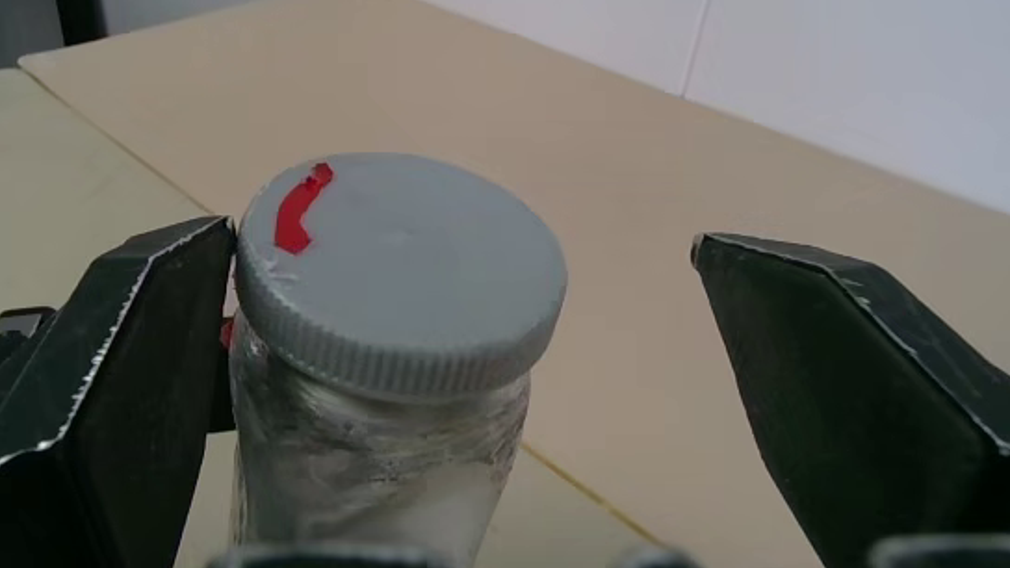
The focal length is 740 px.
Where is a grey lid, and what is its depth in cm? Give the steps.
Pixel: (424, 288)
Edges: (242, 230), (553, 323)
Span in pixels = √((553 - 242)² + (323 - 230)²) = 325 px
Real span ≈ 3.8 cm
Depth = focal length × real span / span in pixels = 740 × 3.8 / 325 = 8.7 cm
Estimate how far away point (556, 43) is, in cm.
68.9
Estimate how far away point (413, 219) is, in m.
0.091
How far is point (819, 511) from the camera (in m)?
0.076
